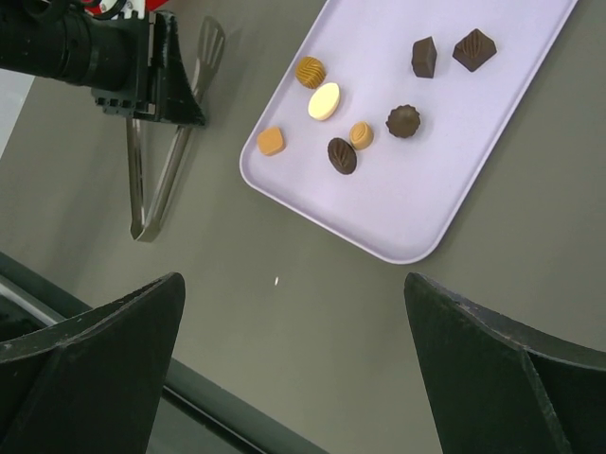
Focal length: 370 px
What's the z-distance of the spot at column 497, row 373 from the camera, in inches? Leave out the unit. 3.2
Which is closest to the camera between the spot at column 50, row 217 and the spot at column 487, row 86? spot at column 487, row 86
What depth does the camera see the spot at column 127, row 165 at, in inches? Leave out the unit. 18.8
